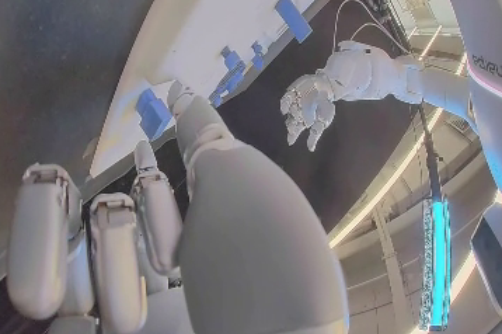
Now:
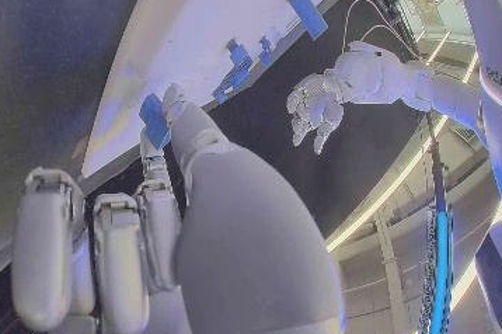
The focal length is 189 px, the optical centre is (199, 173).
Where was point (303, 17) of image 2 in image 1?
[290, 24]
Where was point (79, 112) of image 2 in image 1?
[91, 115]
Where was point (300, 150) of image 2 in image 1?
[295, 149]
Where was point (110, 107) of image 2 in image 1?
[118, 110]
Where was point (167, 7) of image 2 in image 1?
[171, 23]
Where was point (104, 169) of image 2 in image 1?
[111, 168]
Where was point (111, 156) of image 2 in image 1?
[116, 158]
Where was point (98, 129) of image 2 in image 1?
[107, 131]
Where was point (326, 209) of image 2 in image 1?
[322, 208]
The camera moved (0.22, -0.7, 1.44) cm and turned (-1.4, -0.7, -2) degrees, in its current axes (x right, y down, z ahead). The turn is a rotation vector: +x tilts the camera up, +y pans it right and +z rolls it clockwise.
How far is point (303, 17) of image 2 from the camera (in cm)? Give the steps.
In image 1: (290, 24)
Lens distortion: too large to triangulate
Estimated depth ~ 12.0 cm
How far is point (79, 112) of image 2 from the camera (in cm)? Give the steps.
In image 1: (91, 115)
Lens distortion: too large to triangulate
Estimated depth ~ 9.2 cm
